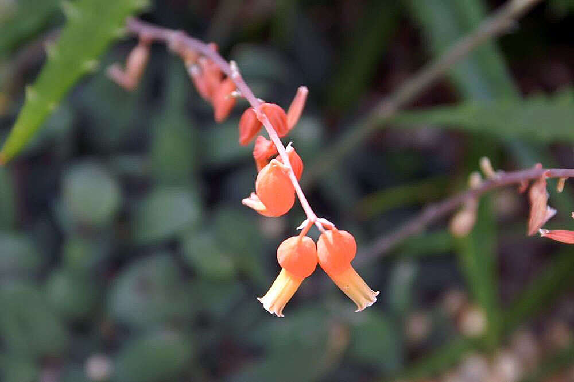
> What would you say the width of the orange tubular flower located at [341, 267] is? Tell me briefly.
That'd be about 0.6 centimeters.
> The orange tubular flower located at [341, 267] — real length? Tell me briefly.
Roughly 1.4 centimeters at its longest.
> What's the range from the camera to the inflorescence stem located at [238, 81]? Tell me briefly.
19.2 centimeters from the camera.
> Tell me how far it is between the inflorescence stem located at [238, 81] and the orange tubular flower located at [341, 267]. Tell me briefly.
Around 4.4 centimeters, point to point.
